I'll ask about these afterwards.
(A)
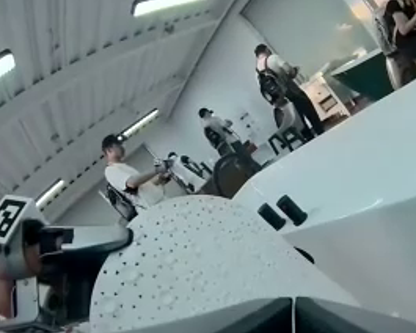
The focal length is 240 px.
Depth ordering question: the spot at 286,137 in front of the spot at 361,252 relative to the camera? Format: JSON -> {"estimate": false}
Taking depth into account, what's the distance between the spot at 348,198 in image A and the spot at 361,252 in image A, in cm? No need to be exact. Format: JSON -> {"estimate_cm": 15}
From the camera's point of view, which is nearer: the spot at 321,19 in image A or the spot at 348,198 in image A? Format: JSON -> {"estimate": "spot at 348,198 in image A"}
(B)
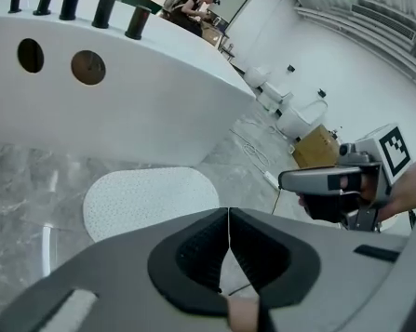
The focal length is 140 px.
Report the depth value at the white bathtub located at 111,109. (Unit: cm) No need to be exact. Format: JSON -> {"estimate_cm": 41}
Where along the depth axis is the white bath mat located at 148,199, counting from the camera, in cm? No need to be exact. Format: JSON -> {"estimate_cm": 66}
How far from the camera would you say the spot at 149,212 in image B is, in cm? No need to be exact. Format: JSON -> {"estimate_cm": 64}
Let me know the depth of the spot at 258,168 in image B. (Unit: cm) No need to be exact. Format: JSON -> {"estimate_cm": 130}
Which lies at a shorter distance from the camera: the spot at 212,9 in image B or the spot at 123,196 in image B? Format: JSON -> {"estimate": "spot at 123,196 in image B"}
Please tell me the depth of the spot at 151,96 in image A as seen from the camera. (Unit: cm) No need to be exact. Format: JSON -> {"estimate_cm": 534}
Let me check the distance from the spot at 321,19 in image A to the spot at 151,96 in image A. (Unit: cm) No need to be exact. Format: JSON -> {"estimate_cm": 370}
